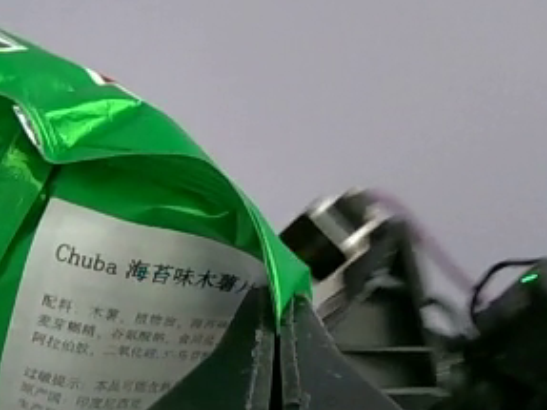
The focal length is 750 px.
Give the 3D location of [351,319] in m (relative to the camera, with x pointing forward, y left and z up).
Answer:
(0.359, -0.038, -0.055)

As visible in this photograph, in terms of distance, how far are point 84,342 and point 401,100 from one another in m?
0.624

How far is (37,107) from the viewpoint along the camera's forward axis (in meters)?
0.140

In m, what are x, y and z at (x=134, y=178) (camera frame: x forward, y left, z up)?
(0.144, 0.027, 0.005)

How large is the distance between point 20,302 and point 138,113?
42 millimetres

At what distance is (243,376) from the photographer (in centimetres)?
9.7

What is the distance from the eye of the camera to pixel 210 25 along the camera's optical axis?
770mm

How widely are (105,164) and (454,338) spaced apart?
1.101 ft

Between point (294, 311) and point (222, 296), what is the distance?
0.077 ft

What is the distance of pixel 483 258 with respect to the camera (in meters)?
0.769

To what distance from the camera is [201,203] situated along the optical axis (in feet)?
0.475

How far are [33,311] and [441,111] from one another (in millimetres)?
628

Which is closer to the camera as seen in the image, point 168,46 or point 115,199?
point 115,199

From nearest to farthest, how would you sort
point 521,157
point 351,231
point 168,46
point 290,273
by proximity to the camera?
point 290,273 < point 351,231 < point 521,157 < point 168,46

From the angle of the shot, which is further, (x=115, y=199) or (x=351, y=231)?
(x=351, y=231)

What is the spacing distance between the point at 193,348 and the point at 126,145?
42 mm

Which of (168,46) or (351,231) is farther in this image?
(168,46)

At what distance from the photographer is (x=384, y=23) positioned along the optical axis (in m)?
0.707

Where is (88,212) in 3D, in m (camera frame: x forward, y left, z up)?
(0.141, 0.035, -0.001)

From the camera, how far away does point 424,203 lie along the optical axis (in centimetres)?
76.7

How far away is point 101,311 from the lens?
143 millimetres

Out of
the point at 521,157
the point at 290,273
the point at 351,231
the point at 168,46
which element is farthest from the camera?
the point at 168,46

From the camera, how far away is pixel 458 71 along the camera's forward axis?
0.701 m
